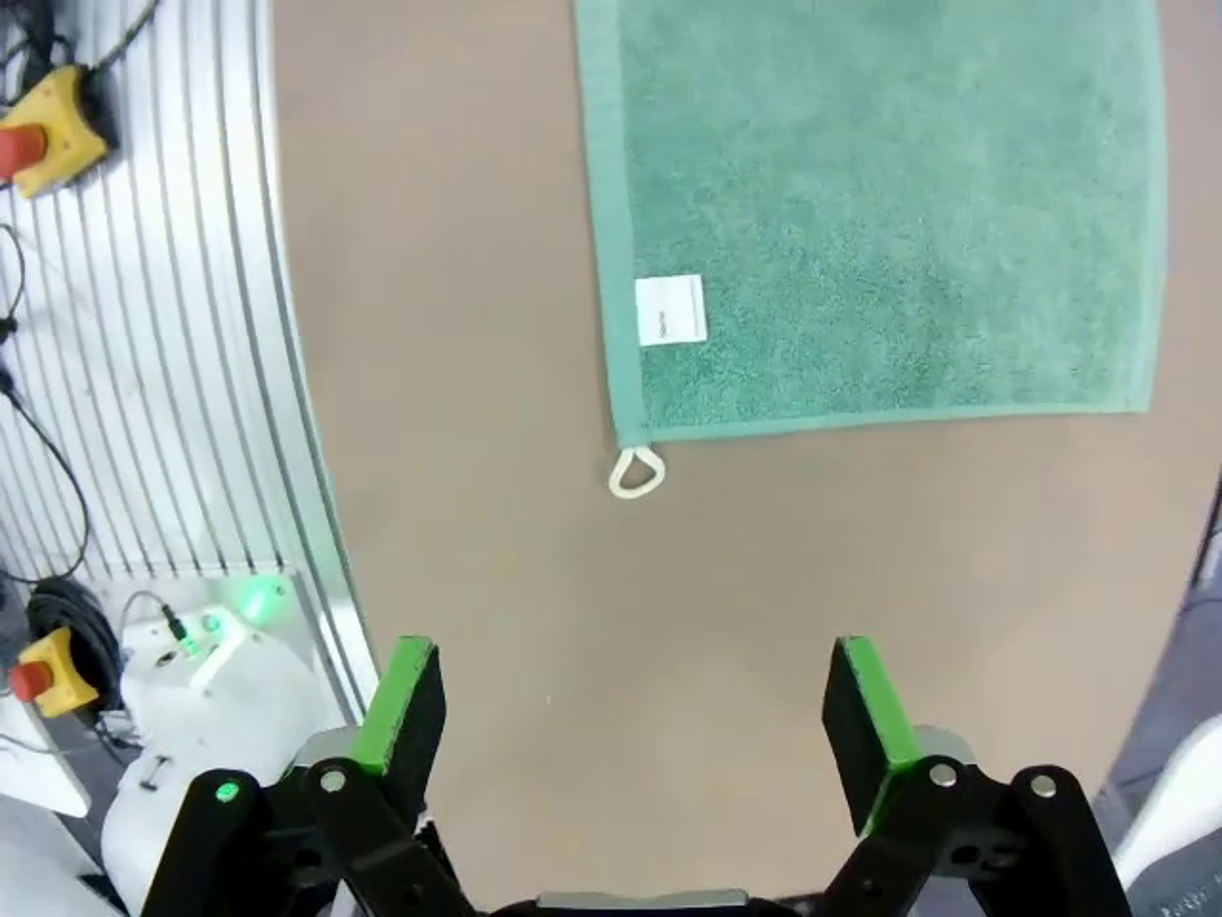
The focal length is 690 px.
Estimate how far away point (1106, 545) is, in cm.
38.2
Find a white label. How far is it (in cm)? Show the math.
Location: (669, 304)
Edges: (669, 278), (673, 343)
Size in pixels = √((673 - 669)² + (343 - 278)²) = 65 px
True size ≈ 3.1 cm
Depth = focal length × true size / size in pixels = 690 × 3.1 / 65 = 32.9 cm
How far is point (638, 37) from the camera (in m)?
0.27
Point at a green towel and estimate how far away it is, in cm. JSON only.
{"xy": [909, 191], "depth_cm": 29.8}
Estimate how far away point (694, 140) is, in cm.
29.0
